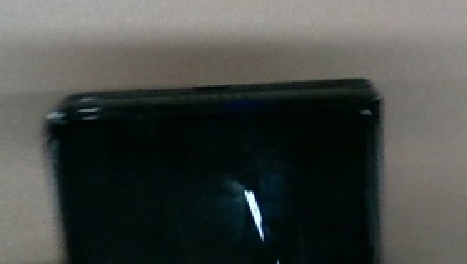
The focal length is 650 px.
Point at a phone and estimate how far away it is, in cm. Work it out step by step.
Position in the image: (219, 204)
Edges: (69, 262), (377, 262)
Apparent span = 377 - 69 = 308 px
Physical span ≈ 6.4 cm
Depth = focal length × physical span / apparent span = 650 × 6.4 / 308 = 13.5 cm
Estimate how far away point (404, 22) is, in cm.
19.0
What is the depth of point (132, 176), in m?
0.129
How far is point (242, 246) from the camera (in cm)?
13.1
